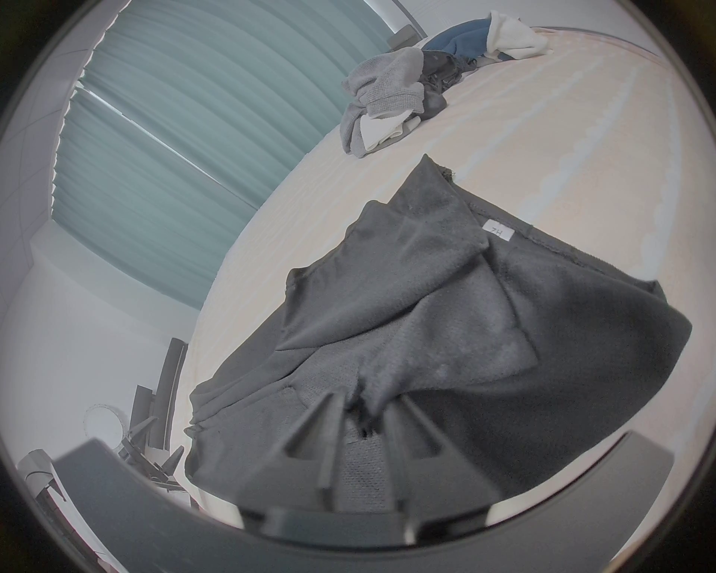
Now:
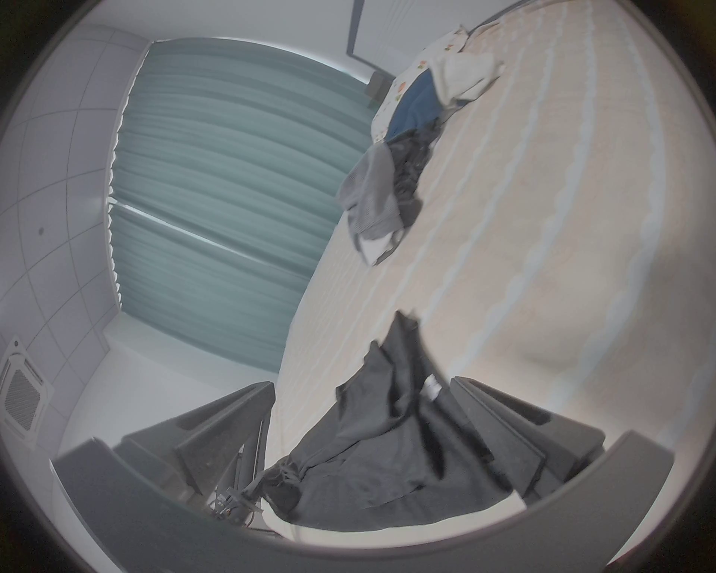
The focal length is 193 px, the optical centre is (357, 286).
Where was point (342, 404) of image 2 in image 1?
[296, 298]
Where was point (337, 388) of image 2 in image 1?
[291, 273]
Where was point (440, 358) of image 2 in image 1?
[498, 202]
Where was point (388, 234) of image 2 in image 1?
[406, 112]
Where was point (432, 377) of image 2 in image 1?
[494, 222]
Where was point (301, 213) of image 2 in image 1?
[273, 133]
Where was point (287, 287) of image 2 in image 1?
[234, 214]
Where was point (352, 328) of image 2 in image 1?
[321, 217]
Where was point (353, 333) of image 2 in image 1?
[323, 221]
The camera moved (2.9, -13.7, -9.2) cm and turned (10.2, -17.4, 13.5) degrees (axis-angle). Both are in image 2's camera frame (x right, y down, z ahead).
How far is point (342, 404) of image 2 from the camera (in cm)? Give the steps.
Match in image 1: (296, 298)
Lens distortion: too large to triangulate
Estimated depth ≈ 28.4 cm
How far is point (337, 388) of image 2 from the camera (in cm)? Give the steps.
Match in image 1: (291, 273)
Lens distortion: too large to triangulate
Estimated depth ≈ 29.6 cm
